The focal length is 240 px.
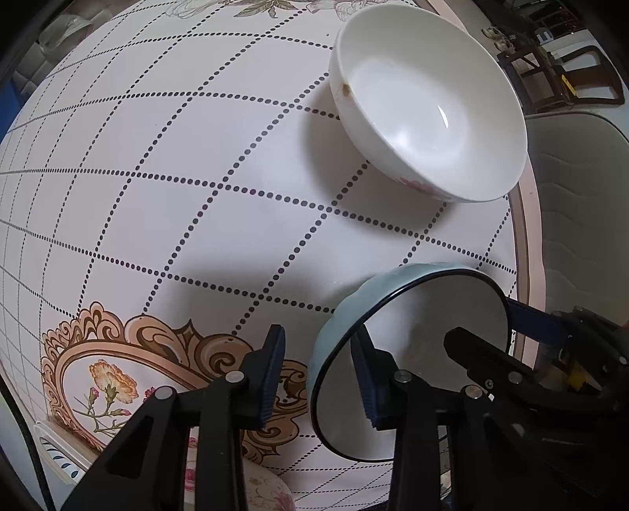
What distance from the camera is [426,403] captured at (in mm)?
61

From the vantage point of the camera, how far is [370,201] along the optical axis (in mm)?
136

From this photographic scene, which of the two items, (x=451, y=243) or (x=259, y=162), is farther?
(x=451, y=243)

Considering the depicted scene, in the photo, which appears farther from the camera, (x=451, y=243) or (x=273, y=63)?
(x=451, y=243)

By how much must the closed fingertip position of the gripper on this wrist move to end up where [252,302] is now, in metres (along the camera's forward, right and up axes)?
(0.007, -0.037, 0.014)

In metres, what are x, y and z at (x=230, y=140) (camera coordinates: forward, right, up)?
(0.119, -0.049, 0.072)

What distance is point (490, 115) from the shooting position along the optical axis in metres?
0.10

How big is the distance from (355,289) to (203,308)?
9.4cm

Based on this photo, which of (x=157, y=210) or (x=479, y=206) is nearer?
(x=157, y=210)

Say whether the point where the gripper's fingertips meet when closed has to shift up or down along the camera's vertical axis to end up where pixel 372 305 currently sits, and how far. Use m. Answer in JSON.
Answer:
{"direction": "up", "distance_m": 0.021}

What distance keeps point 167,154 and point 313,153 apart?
0.293ft

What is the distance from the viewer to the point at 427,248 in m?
0.15

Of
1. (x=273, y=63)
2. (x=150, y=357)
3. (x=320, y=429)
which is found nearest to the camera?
(x=320, y=429)

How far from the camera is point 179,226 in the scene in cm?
12.3

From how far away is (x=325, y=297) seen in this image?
0.14 meters

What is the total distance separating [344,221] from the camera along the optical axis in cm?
13.7

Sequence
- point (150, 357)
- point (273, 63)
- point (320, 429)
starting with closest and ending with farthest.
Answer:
point (320, 429) → point (273, 63) → point (150, 357)

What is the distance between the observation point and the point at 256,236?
0.13 metres

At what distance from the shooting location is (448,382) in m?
0.13

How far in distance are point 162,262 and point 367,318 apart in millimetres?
121

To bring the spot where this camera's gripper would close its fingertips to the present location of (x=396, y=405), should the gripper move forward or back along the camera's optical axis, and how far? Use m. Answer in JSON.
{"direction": "back", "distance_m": 0.064}

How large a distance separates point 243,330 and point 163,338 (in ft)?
0.19

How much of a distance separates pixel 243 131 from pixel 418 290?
14.3cm

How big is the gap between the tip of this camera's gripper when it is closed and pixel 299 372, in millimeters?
42

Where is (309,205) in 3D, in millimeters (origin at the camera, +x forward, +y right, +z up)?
(132, -4, 34)

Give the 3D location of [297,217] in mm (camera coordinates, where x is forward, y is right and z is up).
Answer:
(132, -10, 27)

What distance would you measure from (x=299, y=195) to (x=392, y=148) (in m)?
0.07
